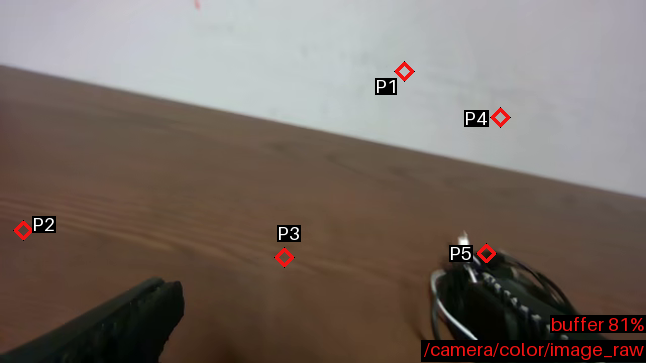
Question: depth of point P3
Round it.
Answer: 13 inches

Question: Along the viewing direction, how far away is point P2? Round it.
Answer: 11 inches

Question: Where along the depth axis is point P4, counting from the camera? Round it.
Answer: 24 inches

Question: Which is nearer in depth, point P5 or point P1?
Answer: point P5

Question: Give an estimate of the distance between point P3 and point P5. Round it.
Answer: 9 inches

